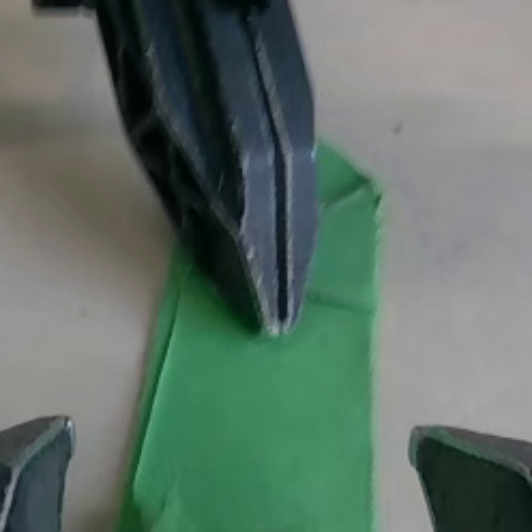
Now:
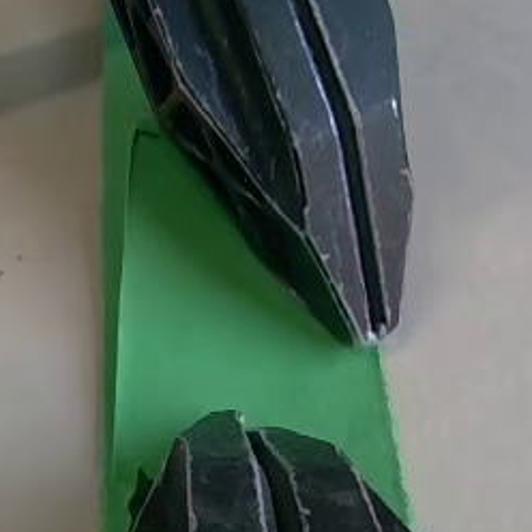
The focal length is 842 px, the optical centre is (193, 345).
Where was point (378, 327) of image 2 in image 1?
moved
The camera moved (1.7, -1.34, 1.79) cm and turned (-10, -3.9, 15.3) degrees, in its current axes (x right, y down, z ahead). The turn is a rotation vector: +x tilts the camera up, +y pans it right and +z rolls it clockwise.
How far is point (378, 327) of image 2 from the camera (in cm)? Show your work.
In image 1: it moved, so can't triangulate
Depth by eye ≈ 11.3 cm
